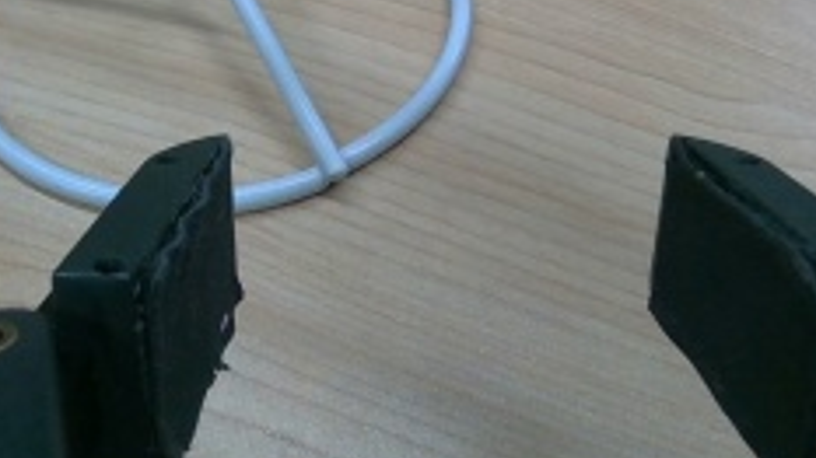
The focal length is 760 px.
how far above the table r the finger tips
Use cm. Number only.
4.8
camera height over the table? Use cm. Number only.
13.9
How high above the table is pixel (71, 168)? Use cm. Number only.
0.0
